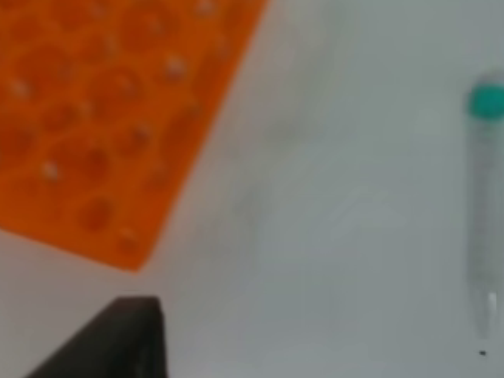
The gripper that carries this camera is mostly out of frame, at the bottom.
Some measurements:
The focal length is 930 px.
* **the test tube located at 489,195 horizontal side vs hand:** Right.
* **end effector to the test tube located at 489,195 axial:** 11 inches.
